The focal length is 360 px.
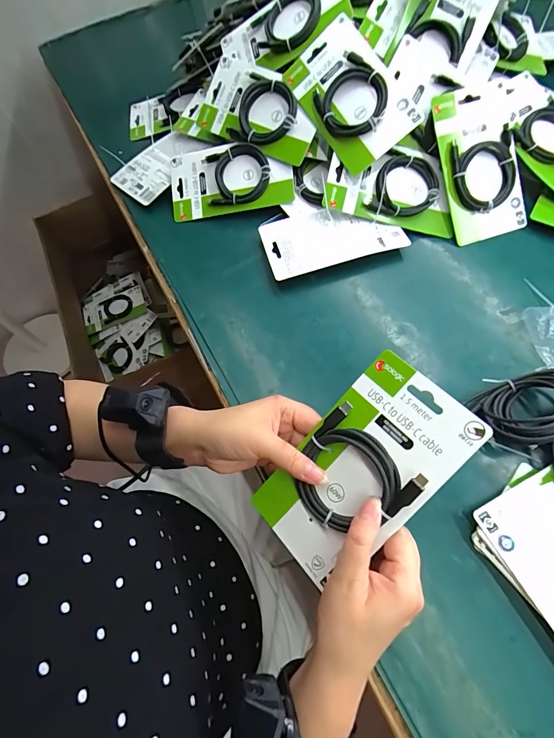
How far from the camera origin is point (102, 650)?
21.4cm

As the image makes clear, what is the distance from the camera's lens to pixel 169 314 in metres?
0.99

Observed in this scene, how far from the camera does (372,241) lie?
18.14 inches

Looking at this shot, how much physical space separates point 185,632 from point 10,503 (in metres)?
0.16

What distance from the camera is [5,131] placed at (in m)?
0.83

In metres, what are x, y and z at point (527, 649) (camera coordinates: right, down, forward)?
(0.205, 0.230, 0.293)

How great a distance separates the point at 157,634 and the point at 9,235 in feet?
3.85

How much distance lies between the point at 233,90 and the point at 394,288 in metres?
0.36

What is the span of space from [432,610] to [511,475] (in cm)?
14.6

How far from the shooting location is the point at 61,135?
0.82 m

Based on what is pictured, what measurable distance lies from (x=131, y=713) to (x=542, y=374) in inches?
16.75

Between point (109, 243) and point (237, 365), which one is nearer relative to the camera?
point (237, 365)

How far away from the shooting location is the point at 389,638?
23.9 cm

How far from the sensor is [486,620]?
30.3 cm

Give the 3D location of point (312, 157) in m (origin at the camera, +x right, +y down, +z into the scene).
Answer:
(0.050, -0.295, 0.501)

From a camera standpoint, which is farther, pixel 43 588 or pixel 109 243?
pixel 109 243

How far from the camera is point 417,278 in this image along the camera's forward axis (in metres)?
0.45

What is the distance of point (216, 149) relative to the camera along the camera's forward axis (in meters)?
0.50

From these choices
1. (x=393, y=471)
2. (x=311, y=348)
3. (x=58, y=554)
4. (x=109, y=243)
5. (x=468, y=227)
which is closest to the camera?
(x=58, y=554)

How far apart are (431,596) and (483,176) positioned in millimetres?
483

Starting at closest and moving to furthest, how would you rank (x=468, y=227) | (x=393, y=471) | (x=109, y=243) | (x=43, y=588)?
1. (x=43, y=588)
2. (x=393, y=471)
3. (x=468, y=227)
4. (x=109, y=243)

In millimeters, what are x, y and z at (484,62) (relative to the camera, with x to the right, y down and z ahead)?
(279, -413, 482)

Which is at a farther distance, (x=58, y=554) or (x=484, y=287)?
(x=484, y=287)
